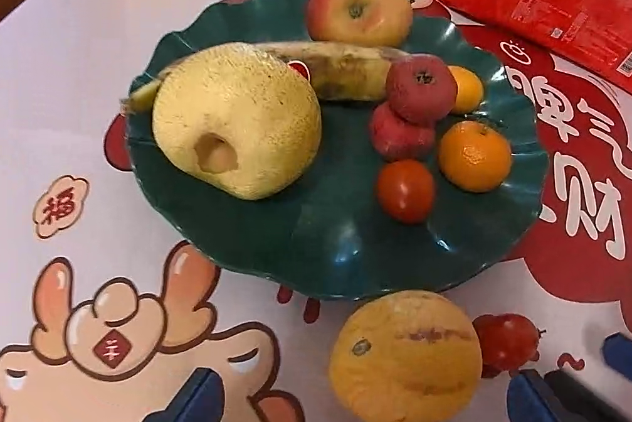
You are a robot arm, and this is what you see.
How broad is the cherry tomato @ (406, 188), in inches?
1.1 in
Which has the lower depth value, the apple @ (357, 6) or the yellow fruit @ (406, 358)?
the yellow fruit
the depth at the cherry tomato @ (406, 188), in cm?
17.2 cm
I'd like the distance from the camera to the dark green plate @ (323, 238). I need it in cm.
17.3 cm
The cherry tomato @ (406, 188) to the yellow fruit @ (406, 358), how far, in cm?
8.5 cm
